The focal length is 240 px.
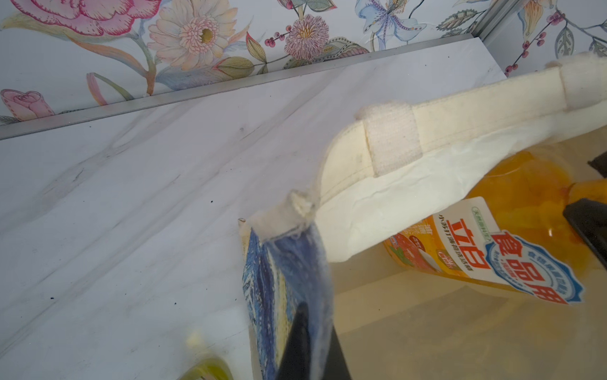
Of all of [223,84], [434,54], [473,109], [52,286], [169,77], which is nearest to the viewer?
[473,109]

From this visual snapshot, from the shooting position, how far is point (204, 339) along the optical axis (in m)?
0.31

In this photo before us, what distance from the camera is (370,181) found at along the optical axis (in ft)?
0.40

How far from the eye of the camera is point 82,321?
0.30 meters

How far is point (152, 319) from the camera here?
1.027 feet

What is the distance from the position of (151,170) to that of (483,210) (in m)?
0.41

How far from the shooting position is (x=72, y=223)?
33.5 centimetres

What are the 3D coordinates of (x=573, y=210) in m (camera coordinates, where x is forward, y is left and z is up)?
(0.118, -0.140, -0.010)

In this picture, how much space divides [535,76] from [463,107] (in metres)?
0.05

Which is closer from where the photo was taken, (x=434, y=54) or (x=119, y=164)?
(x=119, y=164)

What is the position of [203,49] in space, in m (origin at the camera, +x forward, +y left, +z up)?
(0.380, 0.157, 0.207)

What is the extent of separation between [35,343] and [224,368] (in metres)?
0.21

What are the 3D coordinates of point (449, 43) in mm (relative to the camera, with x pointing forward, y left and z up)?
(550, -352, 330)

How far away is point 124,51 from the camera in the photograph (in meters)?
0.34

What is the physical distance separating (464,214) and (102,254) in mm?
414

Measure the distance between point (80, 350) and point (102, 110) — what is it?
316 mm

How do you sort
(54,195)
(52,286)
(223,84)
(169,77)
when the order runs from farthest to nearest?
(223,84)
(169,77)
(54,195)
(52,286)

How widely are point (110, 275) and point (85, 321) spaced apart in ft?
0.17

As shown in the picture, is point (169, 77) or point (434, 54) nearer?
point (169, 77)

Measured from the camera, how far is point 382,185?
0.13 metres

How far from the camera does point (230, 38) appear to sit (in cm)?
38.1

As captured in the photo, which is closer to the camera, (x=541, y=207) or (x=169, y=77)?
(x=541, y=207)

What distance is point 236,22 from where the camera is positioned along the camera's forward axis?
0.36m
